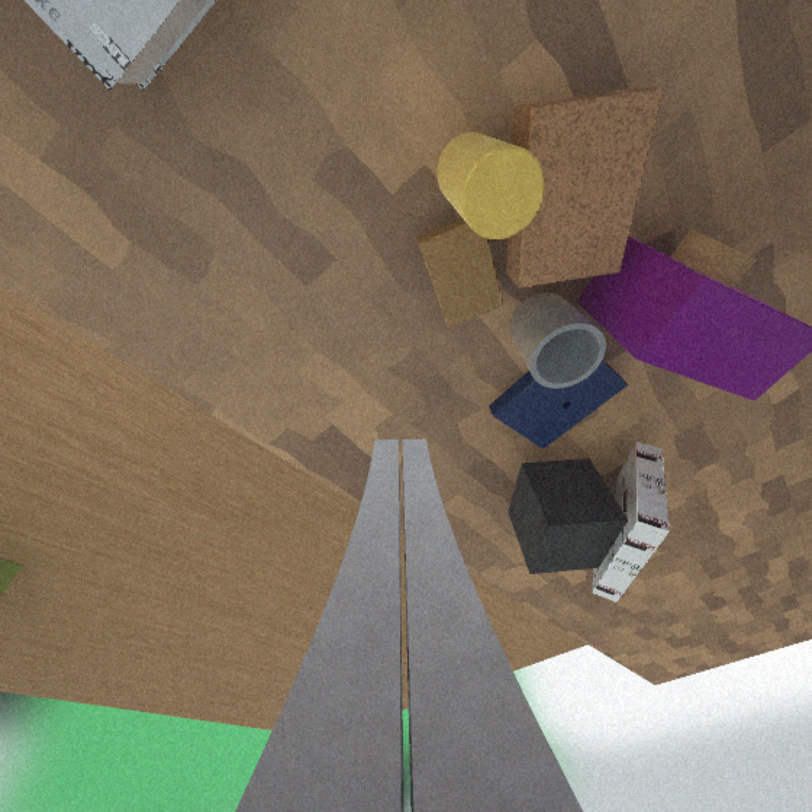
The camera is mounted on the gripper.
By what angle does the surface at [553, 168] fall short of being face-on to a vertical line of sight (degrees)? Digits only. 0
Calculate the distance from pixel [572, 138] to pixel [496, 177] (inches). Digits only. 2.4
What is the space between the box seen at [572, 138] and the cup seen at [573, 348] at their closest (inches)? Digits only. 0.6
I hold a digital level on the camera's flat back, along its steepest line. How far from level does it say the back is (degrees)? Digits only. 39
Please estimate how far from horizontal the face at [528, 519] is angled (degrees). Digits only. 90
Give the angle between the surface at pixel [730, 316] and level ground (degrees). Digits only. 0
